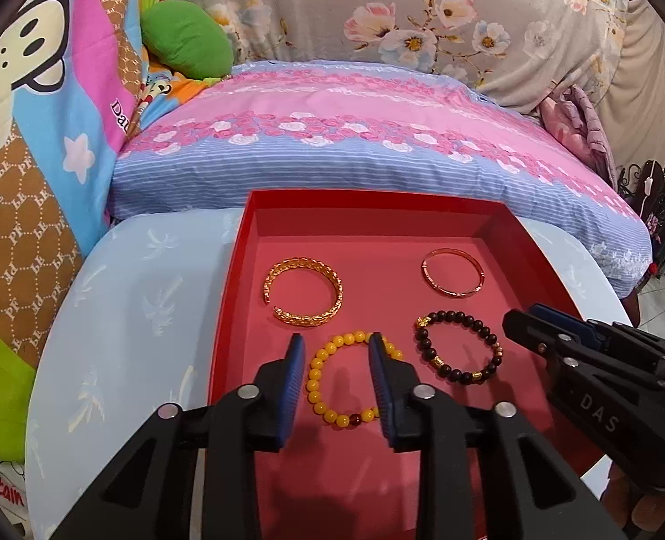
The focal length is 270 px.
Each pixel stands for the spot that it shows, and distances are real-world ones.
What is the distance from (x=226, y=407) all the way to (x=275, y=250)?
0.558 ft

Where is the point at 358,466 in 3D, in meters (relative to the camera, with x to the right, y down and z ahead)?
(0.014, 0.109, 0.123)

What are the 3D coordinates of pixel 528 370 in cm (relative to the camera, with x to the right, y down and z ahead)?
(15.2, 7.8, 16.2)

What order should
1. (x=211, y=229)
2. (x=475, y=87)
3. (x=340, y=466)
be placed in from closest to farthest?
(x=340, y=466)
(x=211, y=229)
(x=475, y=87)

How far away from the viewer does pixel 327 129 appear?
34.4 centimetres

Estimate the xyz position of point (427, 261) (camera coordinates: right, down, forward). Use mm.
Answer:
(84, -8, 232)

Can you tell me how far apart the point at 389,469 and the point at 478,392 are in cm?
8.0

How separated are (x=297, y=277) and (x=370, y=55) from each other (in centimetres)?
99.8

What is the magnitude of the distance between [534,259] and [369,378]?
0.566ft

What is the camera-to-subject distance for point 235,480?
0.045 meters

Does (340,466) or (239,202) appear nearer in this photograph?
(340,466)

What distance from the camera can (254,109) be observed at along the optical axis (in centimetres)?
38.7

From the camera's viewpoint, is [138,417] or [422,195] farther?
[422,195]

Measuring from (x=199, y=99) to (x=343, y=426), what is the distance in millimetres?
626

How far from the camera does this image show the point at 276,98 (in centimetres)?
44.3

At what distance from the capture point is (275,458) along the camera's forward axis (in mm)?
123

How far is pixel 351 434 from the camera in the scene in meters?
0.136

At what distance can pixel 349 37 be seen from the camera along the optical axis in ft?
2.345

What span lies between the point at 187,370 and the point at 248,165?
0.225 meters

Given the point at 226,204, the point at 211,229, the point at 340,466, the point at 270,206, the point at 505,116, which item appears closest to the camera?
the point at 340,466

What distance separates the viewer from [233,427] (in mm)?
62

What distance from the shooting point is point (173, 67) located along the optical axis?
0.457 m

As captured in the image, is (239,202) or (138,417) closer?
(138,417)
